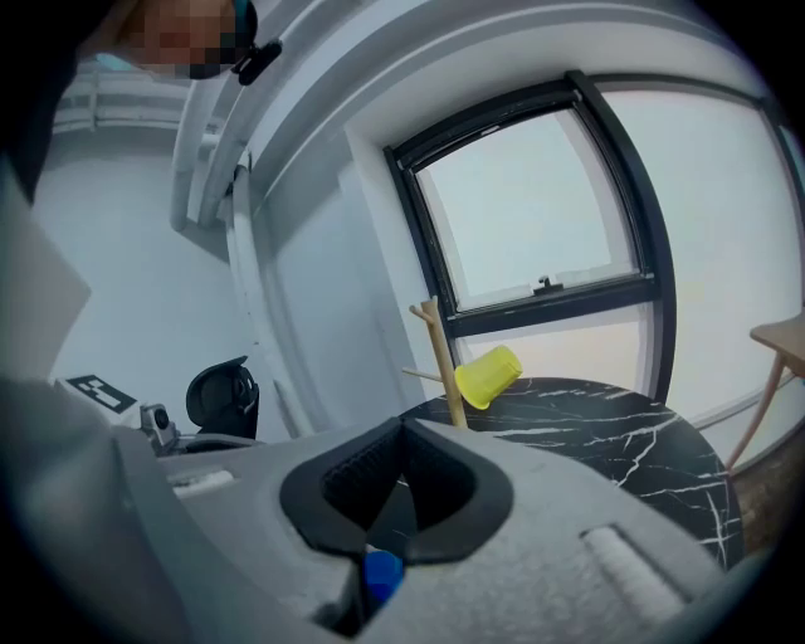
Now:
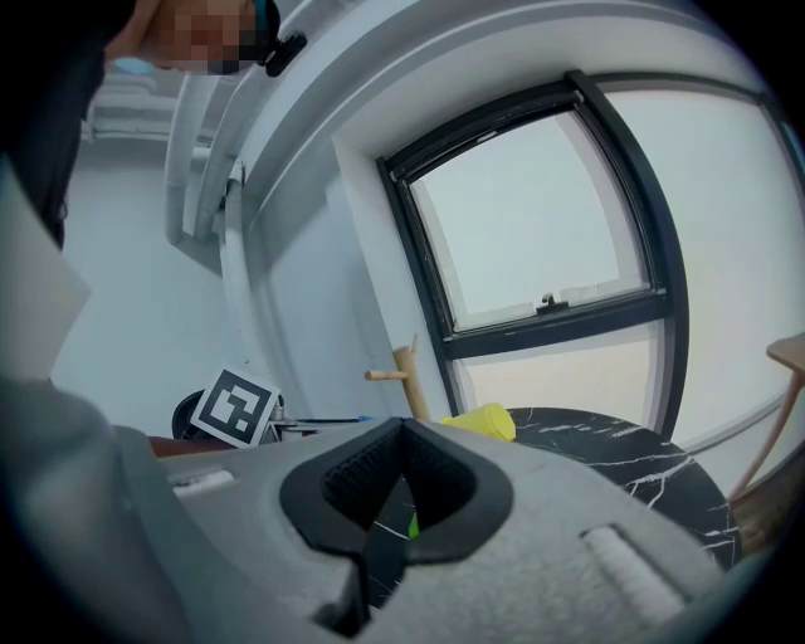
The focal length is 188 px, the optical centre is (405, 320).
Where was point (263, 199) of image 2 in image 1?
[270, 184]
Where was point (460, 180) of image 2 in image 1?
[464, 170]
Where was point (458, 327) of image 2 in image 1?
[461, 307]
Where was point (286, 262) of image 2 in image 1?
[295, 245]
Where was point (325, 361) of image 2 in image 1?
[334, 340]
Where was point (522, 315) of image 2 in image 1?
[520, 295]
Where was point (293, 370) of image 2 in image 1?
[300, 352]
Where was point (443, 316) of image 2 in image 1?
[447, 296]
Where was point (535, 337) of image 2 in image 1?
[532, 316]
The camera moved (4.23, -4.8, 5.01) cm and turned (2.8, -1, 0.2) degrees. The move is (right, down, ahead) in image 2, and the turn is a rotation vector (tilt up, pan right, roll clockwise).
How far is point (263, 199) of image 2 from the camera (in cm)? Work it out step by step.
Match in image 1: (270, 184)
Lens distortion: too large to triangulate
Depth ≈ 87.1 cm
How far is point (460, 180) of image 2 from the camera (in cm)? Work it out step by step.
Match in image 1: (464, 170)
Lens distortion: too large to triangulate
Depth ≈ 66.3 cm
